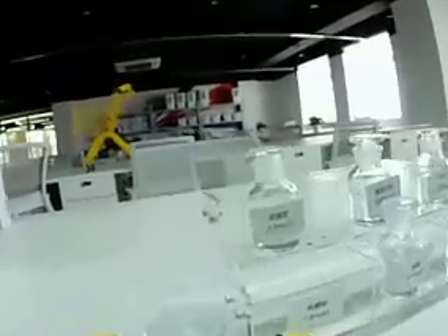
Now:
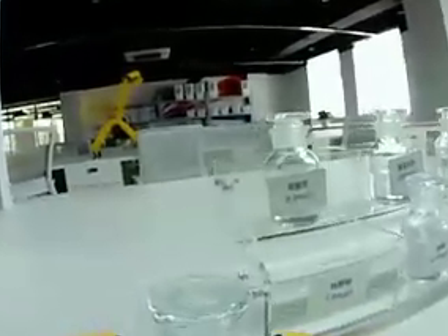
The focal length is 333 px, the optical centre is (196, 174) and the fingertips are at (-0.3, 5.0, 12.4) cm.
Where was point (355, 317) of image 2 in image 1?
[336, 332]
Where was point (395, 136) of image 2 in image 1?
[374, 161]
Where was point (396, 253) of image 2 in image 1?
[372, 272]
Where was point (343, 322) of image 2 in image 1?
out of view
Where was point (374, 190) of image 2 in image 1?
[353, 212]
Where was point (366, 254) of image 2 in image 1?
[344, 275]
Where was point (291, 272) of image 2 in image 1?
[272, 293]
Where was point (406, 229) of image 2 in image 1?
[382, 250]
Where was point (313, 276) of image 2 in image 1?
[293, 297]
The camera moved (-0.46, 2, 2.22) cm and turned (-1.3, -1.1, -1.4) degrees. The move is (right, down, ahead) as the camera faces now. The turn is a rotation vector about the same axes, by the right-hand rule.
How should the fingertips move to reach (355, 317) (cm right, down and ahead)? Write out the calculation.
Same point in image 1: (336, 332)
Lens distortion: too large to triangulate
Depth by eye ~ 20.5 cm
Right of the camera ~ 11.5 cm
Down from the camera ~ 10.4 cm
From the fingertips = (right, down, depth) - fingertips = (11.5, 10.4, 20.5) - (-0.3, 5.0, 12.4) = (11.8, 5.4, 8.1) cm
Is that point where the fingertips would close? no
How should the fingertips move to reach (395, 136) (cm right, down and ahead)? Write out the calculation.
Same point in image 1: (374, 161)
Lens distortion: too large to triangulate
Depth by eye ~ 27.3 cm
Right of the camera ~ 18.8 cm
Down from the camera ~ -3.6 cm
From the fingertips = (right, down, depth) - fingertips = (18.8, -3.6, 27.3) - (-0.3, 5.0, 12.4) = (19.1, -8.6, 14.9) cm
Is that point where the fingertips would close? no
